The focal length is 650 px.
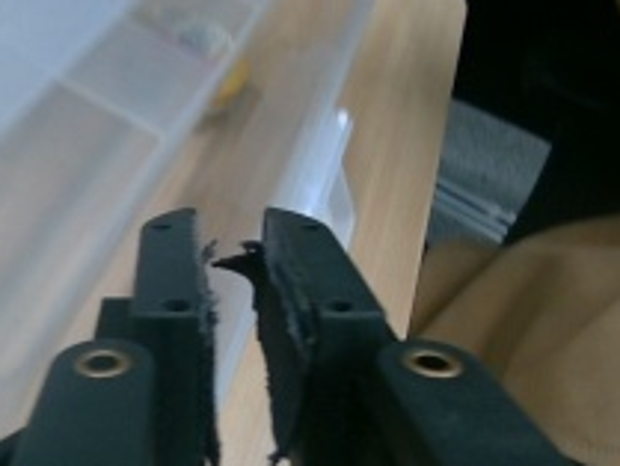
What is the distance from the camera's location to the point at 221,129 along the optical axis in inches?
13.84

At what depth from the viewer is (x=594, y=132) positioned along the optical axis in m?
0.494

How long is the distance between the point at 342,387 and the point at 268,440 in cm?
19.4

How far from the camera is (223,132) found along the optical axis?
0.351m

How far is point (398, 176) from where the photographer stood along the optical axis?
39.8cm

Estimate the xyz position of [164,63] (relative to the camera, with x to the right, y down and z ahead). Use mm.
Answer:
(-82, -96, 361)

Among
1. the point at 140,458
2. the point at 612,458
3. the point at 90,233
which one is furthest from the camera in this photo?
the point at 90,233

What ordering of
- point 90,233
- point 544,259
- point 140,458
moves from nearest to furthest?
1. point 140,458
2. point 90,233
3. point 544,259

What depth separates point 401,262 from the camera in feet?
1.173

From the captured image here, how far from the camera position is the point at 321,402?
3.27 inches

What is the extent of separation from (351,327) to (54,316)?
202 millimetres

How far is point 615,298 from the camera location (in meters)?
0.328

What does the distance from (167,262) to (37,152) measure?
23.3cm

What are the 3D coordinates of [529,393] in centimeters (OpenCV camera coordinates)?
(9.2, 6.9, 29.4)

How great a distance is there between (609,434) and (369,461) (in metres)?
0.217

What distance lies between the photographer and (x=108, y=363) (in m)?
0.073

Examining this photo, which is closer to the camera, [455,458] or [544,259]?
[455,458]

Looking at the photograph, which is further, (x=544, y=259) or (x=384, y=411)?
(x=544, y=259)

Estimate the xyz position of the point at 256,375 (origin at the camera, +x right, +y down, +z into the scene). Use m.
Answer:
(-0.024, 0.062, 0.279)

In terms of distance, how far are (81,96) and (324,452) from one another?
0.285 metres

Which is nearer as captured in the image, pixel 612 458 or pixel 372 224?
pixel 612 458

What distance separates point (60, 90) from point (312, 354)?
0.929ft

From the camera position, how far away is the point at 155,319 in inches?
3.07
